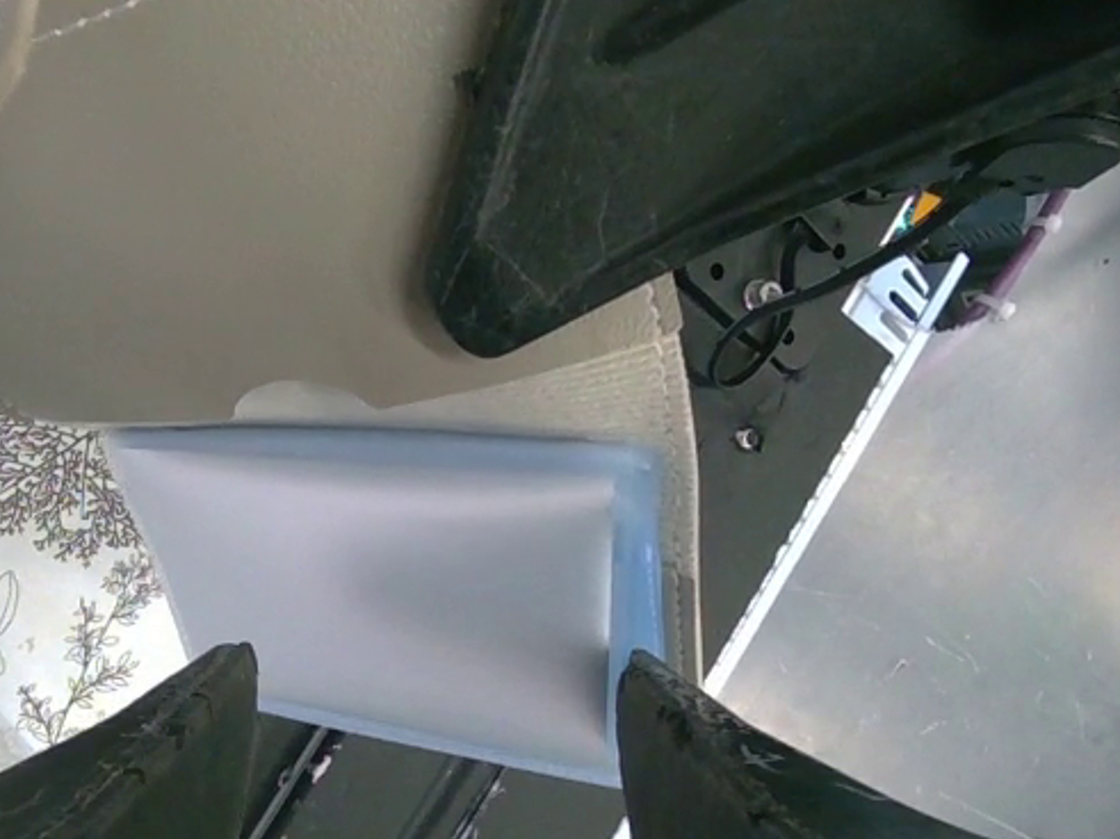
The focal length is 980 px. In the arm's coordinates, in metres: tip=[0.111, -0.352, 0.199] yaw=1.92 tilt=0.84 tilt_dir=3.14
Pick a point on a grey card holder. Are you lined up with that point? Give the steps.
Grey card holder: at (115, 201)
Spot straight below the gripper: (394, 645)
Gap right in the picture ≈ -0.045 m
Gap up in the picture ≈ 0.061 m
Picture right, in the arm's axes = (cos(yaw), sin(yaw)) = (cos(1.92), sin(1.92)) = (-0.342, 0.940)
Picture up, in the arm's axes = (-sin(yaw), cos(yaw)) = (-0.940, -0.342)
Move = gap right × picture right + gap up × picture up = -0.045 × (-0.342, 0.940) + 0.061 × (-0.940, -0.342) = (-0.042, -0.063) m
Target = tip + move = (0.111, -0.352) + (-0.042, -0.063) = (0.069, -0.415) m
Length of the move = √((-0.042)² + (-0.063)²) = 0.076 m
Lined up (within 0.02 m)? 0.076 ≥ 0.02, so no
